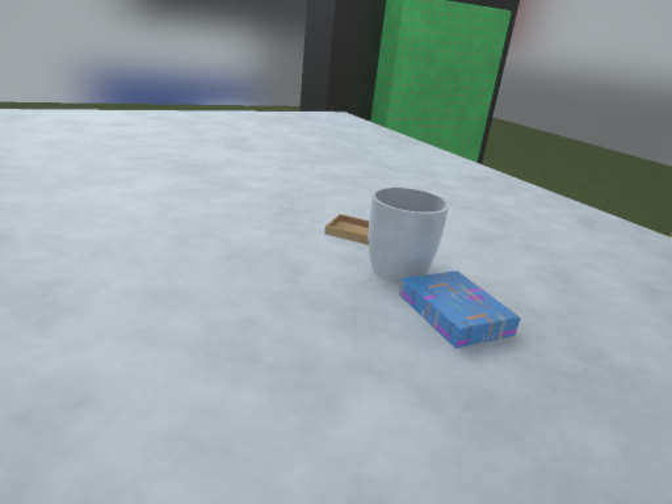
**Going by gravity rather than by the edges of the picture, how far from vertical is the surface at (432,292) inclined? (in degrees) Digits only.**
90

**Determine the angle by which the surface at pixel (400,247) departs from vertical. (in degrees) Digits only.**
5

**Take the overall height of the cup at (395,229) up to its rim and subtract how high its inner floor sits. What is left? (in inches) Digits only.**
3

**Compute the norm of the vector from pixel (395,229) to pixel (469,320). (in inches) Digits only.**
4

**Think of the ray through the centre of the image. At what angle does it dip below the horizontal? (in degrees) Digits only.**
25

